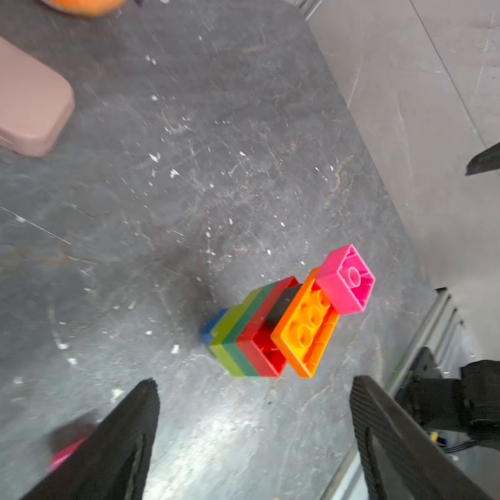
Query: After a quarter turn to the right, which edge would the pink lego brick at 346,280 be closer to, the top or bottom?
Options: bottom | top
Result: bottom
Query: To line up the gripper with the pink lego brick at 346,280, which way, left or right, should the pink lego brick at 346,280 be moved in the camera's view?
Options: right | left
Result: left
